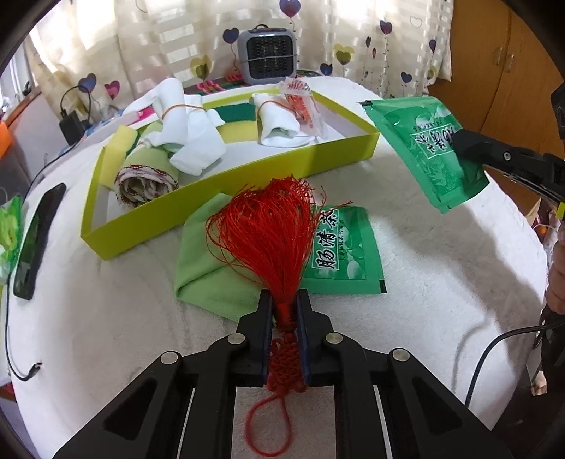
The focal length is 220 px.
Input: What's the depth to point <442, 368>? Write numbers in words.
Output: Ten centimetres.
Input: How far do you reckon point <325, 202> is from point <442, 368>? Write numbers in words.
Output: Sixteen centimetres.
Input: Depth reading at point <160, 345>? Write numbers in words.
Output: Eleven centimetres.
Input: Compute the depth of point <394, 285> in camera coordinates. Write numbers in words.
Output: Thirteen centimetres.
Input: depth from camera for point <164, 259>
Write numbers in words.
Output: Fourteen centimetres.
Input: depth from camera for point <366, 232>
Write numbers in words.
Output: Fifteen centimetres.
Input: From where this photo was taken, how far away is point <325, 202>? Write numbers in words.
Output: Seventeen centimetres.
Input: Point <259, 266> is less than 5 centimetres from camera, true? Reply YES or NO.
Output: NO.
